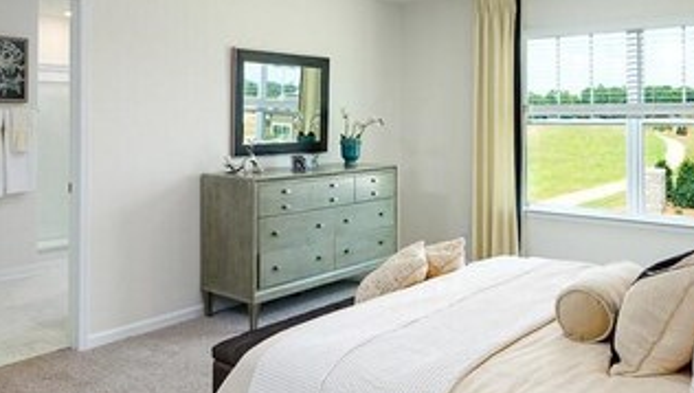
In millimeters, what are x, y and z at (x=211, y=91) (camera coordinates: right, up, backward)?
(-899, 695, -4484)

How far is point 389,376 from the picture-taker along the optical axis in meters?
1.82

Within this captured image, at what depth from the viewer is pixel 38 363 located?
140 inches

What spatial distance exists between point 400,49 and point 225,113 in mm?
2197

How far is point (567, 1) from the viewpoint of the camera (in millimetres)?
5361

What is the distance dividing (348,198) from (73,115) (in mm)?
2014

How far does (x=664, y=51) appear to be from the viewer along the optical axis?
5.08 metres

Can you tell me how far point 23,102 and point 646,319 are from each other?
5.17 metres

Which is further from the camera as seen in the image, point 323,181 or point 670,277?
point 323,181

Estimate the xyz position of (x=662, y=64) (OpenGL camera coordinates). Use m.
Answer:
(2.16, 0.92, -5.09)

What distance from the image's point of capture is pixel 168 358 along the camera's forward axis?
367 centimetres

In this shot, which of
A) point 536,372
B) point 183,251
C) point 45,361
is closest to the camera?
point 536,372

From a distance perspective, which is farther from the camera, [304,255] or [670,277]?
[304,255]

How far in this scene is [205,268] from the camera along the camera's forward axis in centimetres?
446

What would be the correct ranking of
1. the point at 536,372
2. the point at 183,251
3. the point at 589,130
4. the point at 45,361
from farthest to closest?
1. the point at 589,130
2. the point at 183,251
3. the point at 45,361
4. the point at 536,372

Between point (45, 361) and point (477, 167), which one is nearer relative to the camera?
point (45, 361)

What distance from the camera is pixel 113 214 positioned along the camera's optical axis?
3.92m

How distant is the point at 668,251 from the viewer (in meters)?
5.11

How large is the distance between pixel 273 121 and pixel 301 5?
926mm

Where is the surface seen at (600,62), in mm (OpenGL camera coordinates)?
(1832, 988, -5321)

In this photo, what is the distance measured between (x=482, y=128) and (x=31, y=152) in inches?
147

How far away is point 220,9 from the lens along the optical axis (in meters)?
4.49

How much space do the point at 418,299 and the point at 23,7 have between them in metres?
4.55
